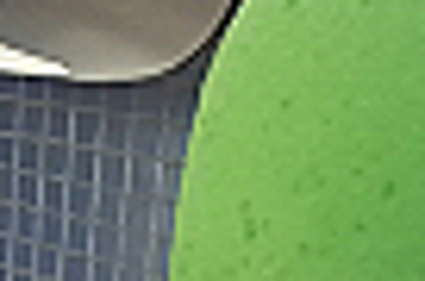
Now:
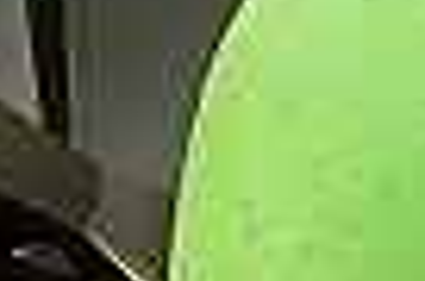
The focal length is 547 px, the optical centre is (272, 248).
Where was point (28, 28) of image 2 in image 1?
out of view
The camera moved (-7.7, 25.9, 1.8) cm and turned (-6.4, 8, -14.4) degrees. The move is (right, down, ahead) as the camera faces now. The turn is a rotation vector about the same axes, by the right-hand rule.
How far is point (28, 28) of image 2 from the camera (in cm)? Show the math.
Same point in image 1: out of view, so can't triangulate
Depth ≈ 45.0 cm
